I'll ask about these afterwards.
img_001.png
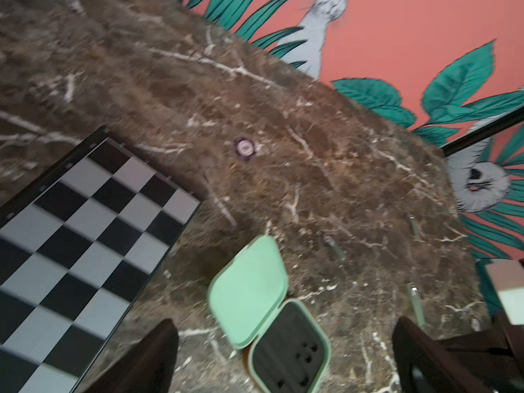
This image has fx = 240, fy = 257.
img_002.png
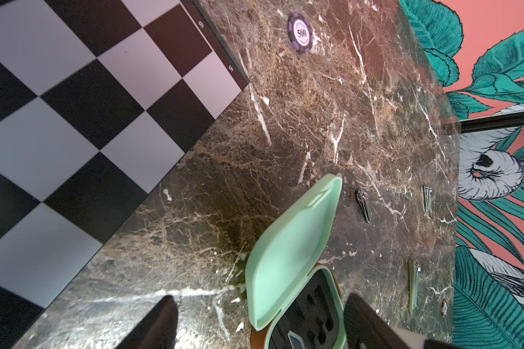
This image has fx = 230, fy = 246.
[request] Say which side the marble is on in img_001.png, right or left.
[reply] left
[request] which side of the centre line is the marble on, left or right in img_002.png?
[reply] right
